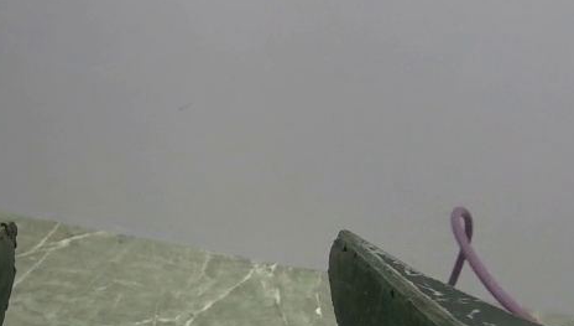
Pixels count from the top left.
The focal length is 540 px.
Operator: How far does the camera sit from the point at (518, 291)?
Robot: The depth of the point at (518, 291) is 890 mm.
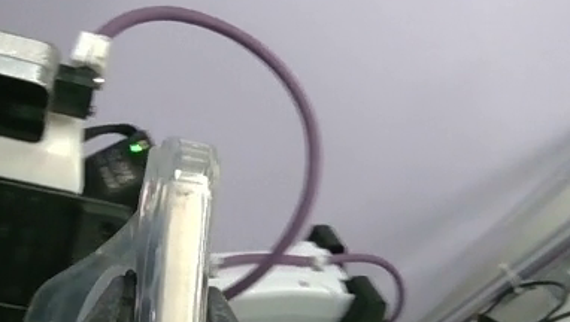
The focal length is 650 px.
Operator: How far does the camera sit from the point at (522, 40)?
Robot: The depth of the point at (522, 40) is 867 mm.
